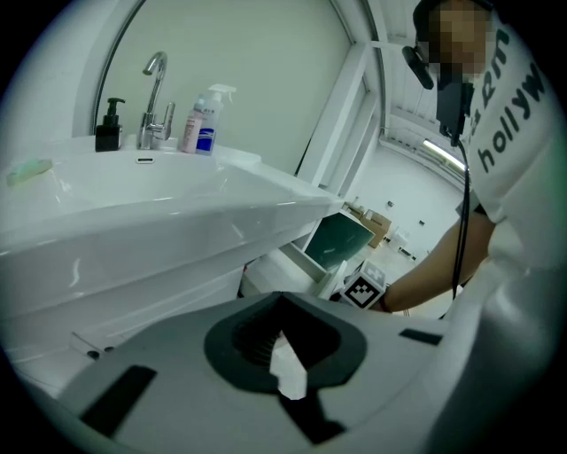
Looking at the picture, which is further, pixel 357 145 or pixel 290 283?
pixel 357 145

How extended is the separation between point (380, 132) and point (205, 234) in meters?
4.542

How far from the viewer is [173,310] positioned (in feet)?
0.490

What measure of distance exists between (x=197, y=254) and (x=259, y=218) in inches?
2.54

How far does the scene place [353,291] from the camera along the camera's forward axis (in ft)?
0.735

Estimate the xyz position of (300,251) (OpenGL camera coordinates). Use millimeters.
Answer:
(70, -87, -487)

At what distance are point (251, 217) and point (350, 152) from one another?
237.5cm

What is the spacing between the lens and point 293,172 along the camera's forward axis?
4.460 ft

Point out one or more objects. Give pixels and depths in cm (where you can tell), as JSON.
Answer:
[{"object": "faucet", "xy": [155, 93]}, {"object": "black soap dispenser", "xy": [107, 124]}, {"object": "spray bottle", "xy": [206, 120], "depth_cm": 32.0}]

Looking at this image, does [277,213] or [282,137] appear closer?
[277,213]

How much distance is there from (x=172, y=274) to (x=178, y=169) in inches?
14.24

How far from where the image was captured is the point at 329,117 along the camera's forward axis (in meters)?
1.060

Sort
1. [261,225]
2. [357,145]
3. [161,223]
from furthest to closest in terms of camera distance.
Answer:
1. [357,145]
2. [261,225]
3. [161,223]

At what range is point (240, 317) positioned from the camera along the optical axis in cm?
6.6

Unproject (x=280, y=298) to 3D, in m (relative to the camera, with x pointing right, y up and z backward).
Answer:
(-0.001, -0.056, -0.099)

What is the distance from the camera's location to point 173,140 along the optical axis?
327 mm

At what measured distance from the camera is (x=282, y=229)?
0.585ft

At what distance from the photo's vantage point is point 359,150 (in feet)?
7.716
